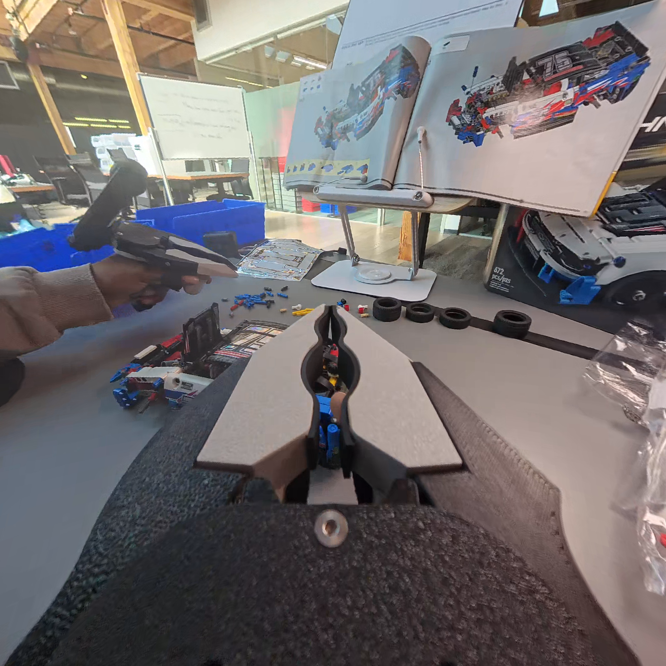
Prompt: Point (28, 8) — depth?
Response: About 4.372 meters.

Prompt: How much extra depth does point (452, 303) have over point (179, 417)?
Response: 0.394 meters.

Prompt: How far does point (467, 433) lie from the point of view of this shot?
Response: 0.071 meters.

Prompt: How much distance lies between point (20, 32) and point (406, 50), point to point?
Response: Just about 8.240 meters.

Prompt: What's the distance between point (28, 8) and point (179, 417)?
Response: About 8.171 meters.

